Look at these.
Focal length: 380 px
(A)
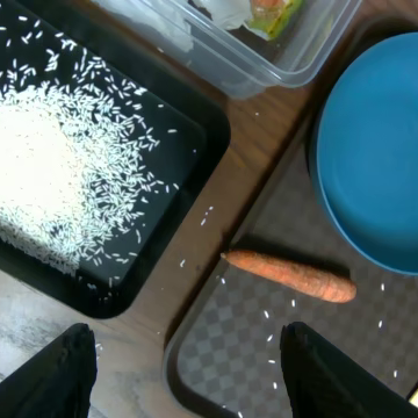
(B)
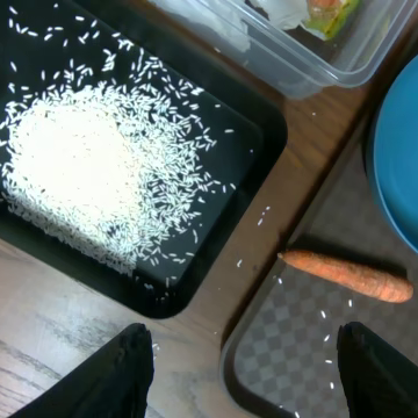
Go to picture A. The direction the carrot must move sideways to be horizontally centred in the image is left.
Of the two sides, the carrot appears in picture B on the right.
